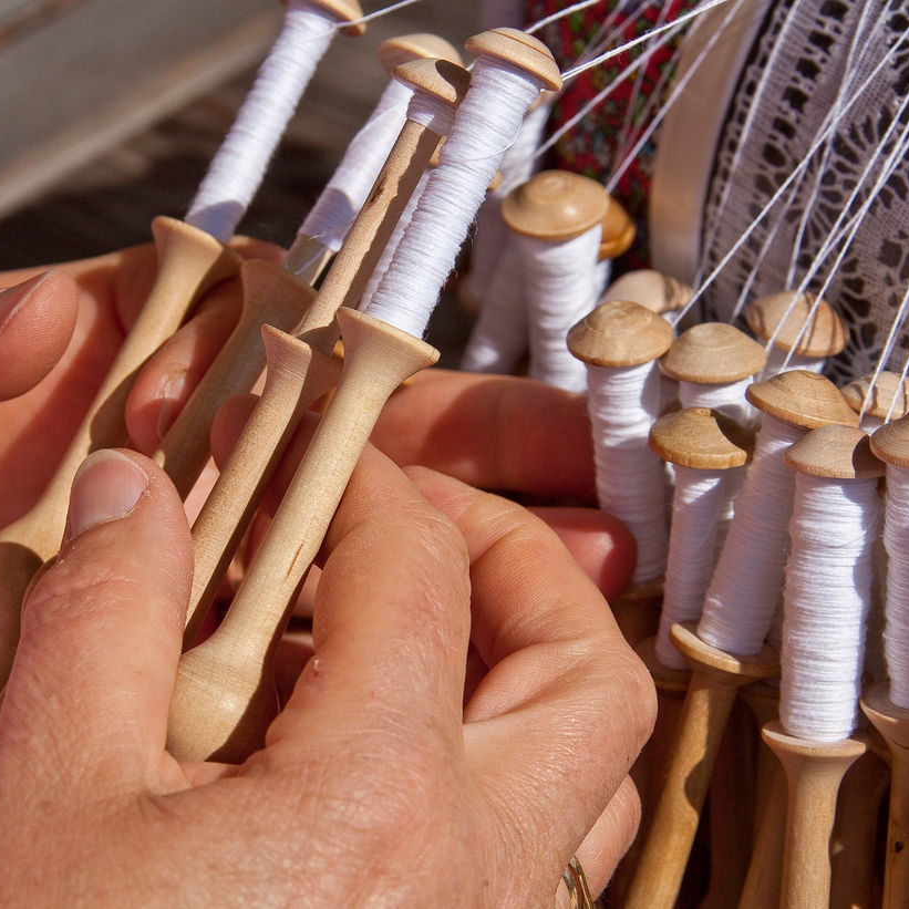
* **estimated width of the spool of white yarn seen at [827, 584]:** 1.3 centimetres
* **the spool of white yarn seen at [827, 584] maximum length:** 4.7 centimetres
